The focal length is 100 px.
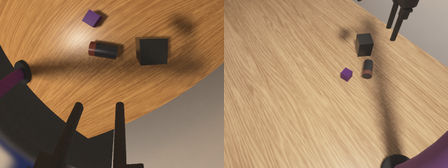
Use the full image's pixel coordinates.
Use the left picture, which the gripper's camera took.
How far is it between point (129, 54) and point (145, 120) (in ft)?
1.441

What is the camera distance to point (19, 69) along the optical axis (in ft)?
0.832

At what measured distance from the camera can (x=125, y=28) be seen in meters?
0.210

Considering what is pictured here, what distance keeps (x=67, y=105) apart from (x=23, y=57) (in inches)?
9.20

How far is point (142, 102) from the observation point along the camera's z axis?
30.4cm

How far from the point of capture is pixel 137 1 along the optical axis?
0.175 metres

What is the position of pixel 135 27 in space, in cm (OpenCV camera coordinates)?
(5.2, -12.7, 20.6)

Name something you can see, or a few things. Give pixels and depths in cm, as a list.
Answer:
- block [151, 50]: 17.2 cm
- battery [103, 50]: 20.7 cm
- cube [92, 18]: 17.9 cm

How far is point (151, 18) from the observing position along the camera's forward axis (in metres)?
0.191

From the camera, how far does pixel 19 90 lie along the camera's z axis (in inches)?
55.96

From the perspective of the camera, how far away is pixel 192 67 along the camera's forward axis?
0.767 ft

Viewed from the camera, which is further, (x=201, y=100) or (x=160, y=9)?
(x=201, y=100)

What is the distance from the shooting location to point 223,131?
0.191m

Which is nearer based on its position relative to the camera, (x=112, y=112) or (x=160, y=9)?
(x=160, y=9)

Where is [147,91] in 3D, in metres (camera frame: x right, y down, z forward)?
(0.100, 0.021, 0.284)

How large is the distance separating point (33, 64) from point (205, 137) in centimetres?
66.8

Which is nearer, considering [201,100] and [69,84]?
[69,84]

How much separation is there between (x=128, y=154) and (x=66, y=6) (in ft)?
2.067
